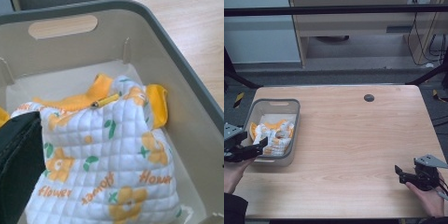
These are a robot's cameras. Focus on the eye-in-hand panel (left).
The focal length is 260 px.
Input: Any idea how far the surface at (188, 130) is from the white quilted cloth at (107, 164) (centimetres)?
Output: 9.8 cm.
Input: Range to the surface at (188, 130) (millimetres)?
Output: 243 mm.
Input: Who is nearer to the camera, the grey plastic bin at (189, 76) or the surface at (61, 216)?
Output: The surface at (61, 216).
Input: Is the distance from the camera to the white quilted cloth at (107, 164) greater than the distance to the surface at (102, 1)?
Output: No.
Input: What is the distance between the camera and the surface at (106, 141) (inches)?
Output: 7.7 in.
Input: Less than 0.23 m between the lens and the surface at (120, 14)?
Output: No.
